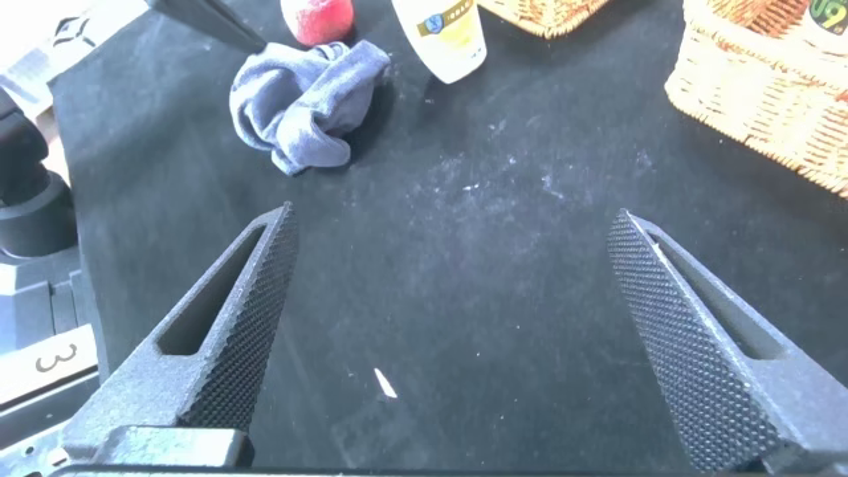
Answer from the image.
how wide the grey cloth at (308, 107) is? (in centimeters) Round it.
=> Maybe 11 centimeters.
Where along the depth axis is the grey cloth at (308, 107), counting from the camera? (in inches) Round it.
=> 13 inches from the camera.
